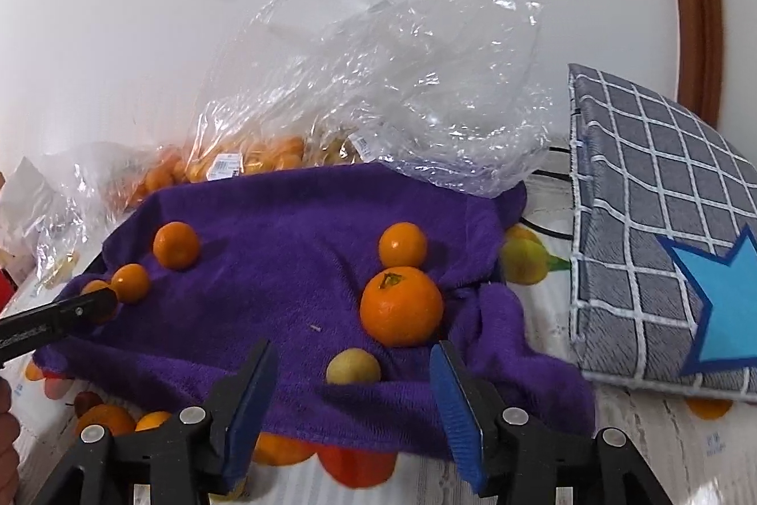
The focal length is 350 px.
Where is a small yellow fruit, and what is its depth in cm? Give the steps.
Position in the image: (354, 365)
Edge pixels: (326, 367), (379, 364)
Apparent span = √((379 - 326)² + (367 - 364)²) = 53 px
Real span ≈ 2.5 cm
Depth = focal length · real span / apparent span = 350 · 2.5 / 53 = 16.5 cm
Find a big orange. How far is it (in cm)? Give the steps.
Position in the image: (402, 306)
Edge pixels: (360, 306), (443, 306)
Apparent span = 443 - 360 = 83 px
Real span ≈ 4.2 cm
Depth = focal length · real span / apparent span = 350 · 4.2 / 83 = 17.7 cm
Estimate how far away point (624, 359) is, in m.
0.127
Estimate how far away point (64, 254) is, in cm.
33.4
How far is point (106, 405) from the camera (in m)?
0.153
